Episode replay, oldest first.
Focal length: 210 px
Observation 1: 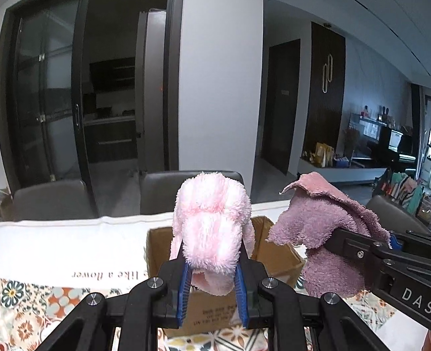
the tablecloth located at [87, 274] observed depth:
0.381m
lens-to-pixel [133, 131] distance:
3.057m
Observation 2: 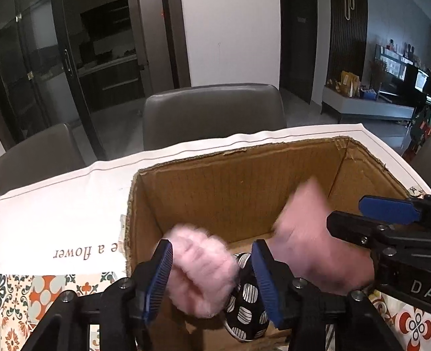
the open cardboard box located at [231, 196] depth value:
0.205m
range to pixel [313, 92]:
2.390m
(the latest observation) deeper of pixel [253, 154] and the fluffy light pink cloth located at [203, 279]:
Pixel [253, 154]
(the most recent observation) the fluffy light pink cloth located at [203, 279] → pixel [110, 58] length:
3.554m
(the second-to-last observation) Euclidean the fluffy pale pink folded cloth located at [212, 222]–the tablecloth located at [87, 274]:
0.466m
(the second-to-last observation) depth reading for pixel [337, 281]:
0.117m
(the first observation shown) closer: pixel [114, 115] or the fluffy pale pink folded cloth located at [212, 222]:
The fluffy pale pink folded cloth located at [212, 222]
